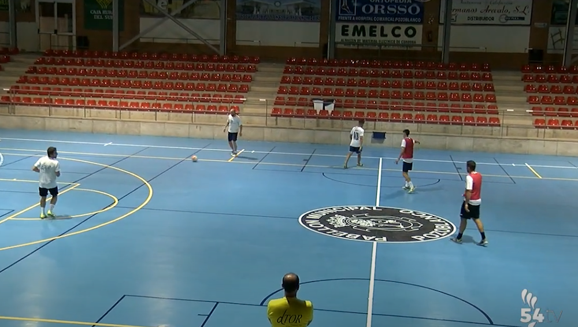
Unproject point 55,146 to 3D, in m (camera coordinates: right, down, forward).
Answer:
(-8.90, -0.65, 22.70)

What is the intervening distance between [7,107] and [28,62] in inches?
232

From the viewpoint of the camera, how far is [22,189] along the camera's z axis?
50.6ft

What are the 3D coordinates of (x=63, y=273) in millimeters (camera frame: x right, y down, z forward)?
(-3594, 1758, 9500)

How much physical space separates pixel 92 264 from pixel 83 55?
26788 millimetres

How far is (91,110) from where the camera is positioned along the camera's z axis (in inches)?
1123

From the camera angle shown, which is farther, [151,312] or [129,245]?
[129,245]

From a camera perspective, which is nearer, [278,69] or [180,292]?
[180,292]

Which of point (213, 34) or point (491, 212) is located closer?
point (491, 212)

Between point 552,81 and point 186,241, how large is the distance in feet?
80.8

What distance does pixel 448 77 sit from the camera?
3056cm

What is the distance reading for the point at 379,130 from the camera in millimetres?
26734

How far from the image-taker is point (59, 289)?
885 cm

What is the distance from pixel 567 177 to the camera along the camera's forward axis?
1981 centimetres

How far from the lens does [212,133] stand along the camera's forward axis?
27281 millimetres

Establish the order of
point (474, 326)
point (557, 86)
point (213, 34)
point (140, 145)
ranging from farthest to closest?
point (213, 34)
point (557, 86)
point (140, 145)
point (474, 326)

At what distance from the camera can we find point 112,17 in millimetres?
34812

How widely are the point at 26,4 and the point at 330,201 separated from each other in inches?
1165

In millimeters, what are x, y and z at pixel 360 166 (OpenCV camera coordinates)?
(2503, 90, 20703)

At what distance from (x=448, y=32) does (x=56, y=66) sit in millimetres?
21426

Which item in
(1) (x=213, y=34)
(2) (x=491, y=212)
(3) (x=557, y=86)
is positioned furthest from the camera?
(1) (x=213, y=34)

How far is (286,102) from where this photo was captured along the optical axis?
1137 inches

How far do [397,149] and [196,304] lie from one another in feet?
61.1
